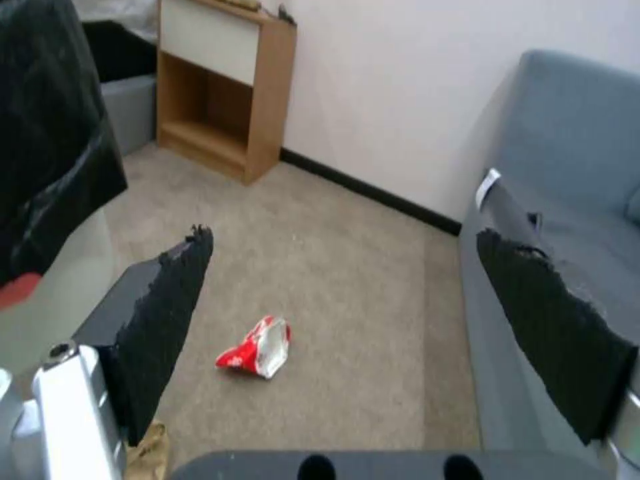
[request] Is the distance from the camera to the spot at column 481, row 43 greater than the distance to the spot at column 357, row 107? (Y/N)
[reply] N
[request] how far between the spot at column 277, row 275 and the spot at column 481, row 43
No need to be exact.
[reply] approximately 95 cm
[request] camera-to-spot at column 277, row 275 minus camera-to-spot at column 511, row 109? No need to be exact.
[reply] approximately -21 cm
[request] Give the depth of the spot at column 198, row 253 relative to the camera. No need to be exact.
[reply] approximately 11 cm
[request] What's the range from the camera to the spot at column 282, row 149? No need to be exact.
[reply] approximately 148 cm
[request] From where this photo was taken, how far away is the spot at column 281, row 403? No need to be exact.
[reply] approximately 61 cm
